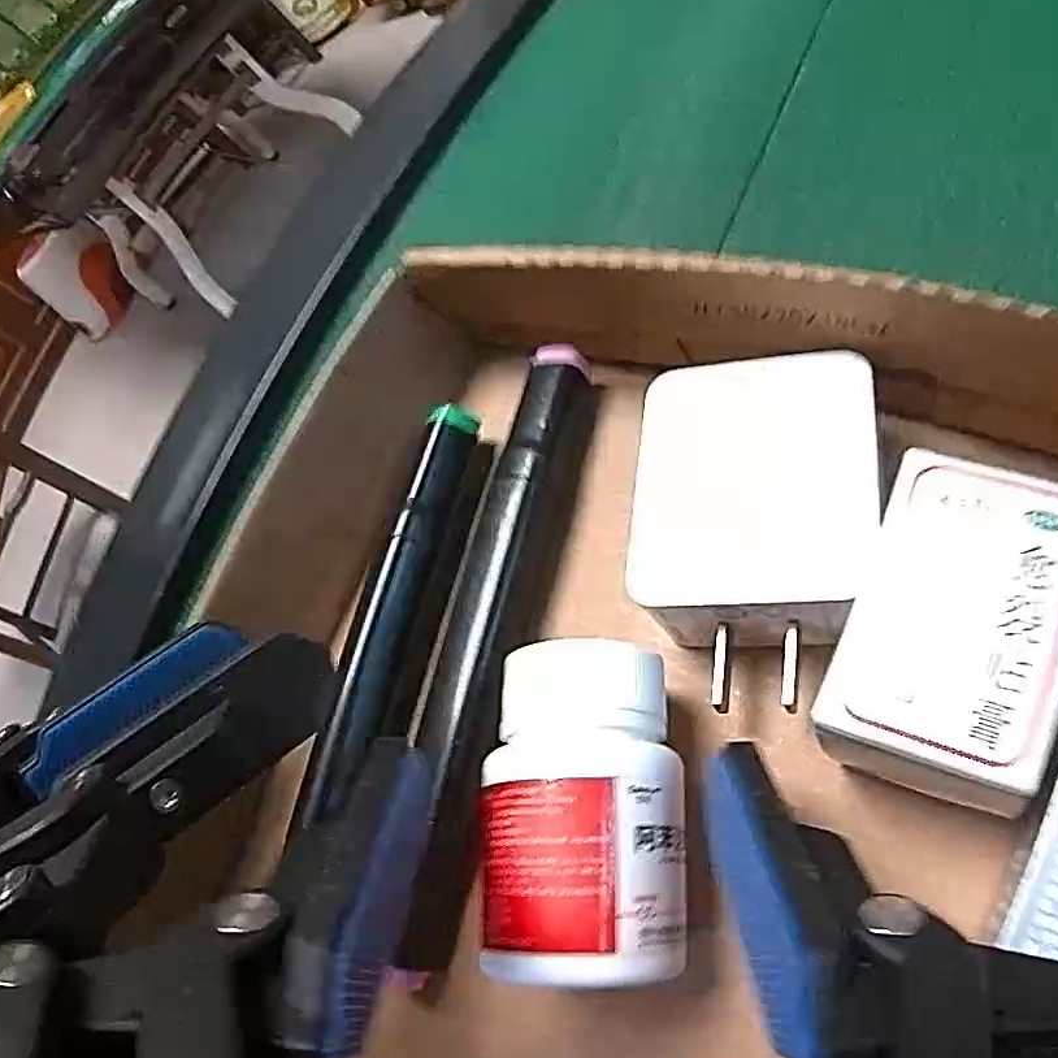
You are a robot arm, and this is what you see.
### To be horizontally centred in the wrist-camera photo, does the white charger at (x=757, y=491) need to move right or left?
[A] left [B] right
[A] left

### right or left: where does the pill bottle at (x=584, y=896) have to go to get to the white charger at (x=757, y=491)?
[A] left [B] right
[B] right

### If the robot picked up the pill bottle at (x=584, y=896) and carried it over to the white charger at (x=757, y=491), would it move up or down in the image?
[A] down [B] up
[B] up

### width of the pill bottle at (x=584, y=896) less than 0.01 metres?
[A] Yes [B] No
[B] No

